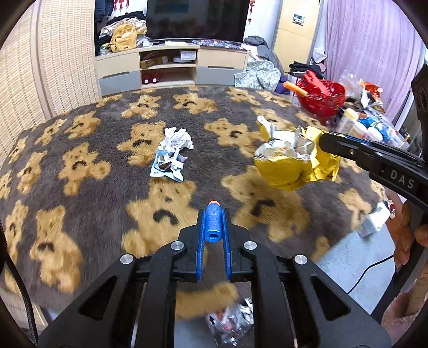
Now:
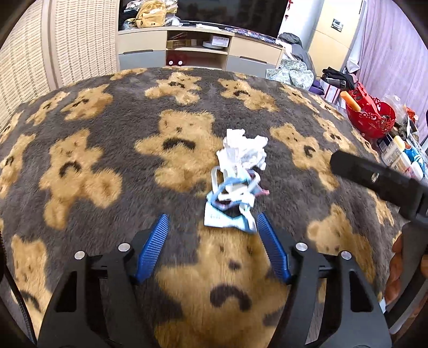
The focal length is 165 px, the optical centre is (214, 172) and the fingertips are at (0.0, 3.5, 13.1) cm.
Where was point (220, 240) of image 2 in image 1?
[161, 186]
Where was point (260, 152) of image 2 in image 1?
[184, 138]
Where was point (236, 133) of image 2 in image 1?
[170, 130]
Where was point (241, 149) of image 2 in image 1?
[170, 137]
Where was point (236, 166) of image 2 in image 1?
[166, 146]
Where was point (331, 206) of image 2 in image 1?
[247, 166]
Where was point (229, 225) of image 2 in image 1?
[164, 177]
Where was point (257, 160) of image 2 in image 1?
[183, 142]
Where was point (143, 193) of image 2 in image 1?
[122, 169]
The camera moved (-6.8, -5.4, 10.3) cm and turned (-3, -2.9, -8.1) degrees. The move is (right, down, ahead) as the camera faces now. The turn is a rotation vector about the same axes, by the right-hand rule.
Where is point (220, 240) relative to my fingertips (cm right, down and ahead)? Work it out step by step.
Match in image 1: (161, 186)
Lens distortion: small
Without the rotation = (161, 186) rotated by (3, 2.9, 8.1) degrees = (169, 170)
Shift in y = 170 - 240 = -70 px
Pixels from centre = 170 - 172 = -2 px
Depth = (focal length * move down - pixels from centre * move ahead) / shift = (165 * (-5.4) - (-2) * 10.3) / (-70) = (-891 - (-20.6)) / (-70) = -870.4 / (-70) = 12.4 cm
Right of the camera ≈ 0.5 cm
Down from the camera ≈ 5.4 cm
From the fingertips = (right, down, depth) - fingertips = (0.5, 5.4, 12.4) - (0.0, 3.5, 13.1) = (0.5, 1.9, -0.7) cm
Would closing now pinch that exact spot? maybe
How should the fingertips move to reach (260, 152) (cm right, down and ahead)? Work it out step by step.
Match in image 1: (184, 138)
Lens distortion: small
Without the rotation = (184, 138) rotated by (3, 2.9, 8.1) degrees = (198, 126)
Shift in x = 198 - 260 = -62 px
Pixels from centre = 198 - 214 = -16 px
Depth = (focal length * move right - pixels from centre * move ahead) / shift = (165 * (-6.8) - (-16) * 10.3) / (-62) = (-1122 - (-164.8)) / (-62) = -957.2 / (-62) = 15.4 cm
Right of the camera = (x - centre x) * depth / focal length = (260 - 214) * 15.4 / 165 = 4.3 cm
Down from the camera = (y - centre y) * depth / focal length = (152 - 172) * 15.4 / 165 = -1.9 cm
From the fingertips = (right, down, depth) - fingertips = (4.3, -1.9, 15.4) - (0.0, 3.5, 13.1) = (4.3, -5.4, 2.3) cm
Would closing now pinch that exact spot? no
